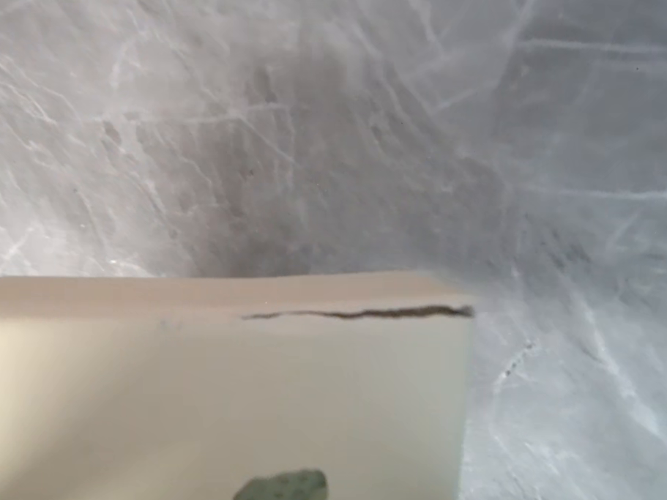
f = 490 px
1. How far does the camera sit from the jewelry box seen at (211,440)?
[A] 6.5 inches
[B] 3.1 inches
[B]
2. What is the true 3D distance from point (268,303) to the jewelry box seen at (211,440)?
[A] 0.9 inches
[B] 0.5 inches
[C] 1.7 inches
[A]
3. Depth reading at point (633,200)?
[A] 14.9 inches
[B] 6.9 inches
[B]
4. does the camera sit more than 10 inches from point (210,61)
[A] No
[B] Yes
[A]
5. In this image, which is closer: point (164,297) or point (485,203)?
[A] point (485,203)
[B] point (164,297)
[B]
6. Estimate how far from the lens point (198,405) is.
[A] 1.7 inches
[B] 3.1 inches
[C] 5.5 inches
[B]
